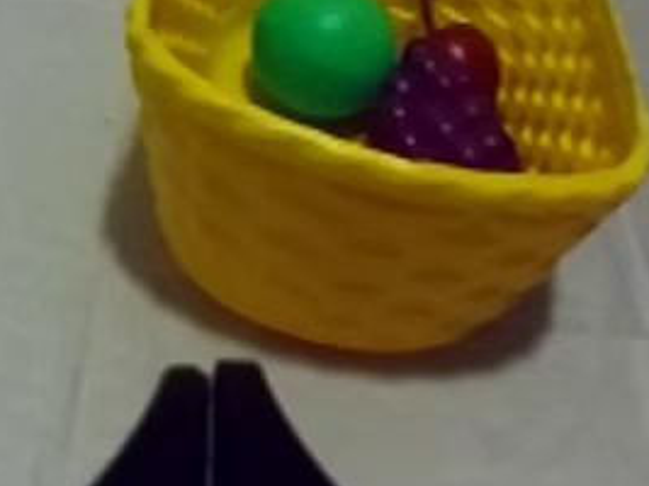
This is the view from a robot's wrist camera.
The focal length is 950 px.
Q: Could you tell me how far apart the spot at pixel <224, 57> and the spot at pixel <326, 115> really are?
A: 6.0 centimetres
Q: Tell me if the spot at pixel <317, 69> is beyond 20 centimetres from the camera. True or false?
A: True
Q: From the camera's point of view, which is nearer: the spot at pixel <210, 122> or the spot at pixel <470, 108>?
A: The spot at pixel <210, 122>
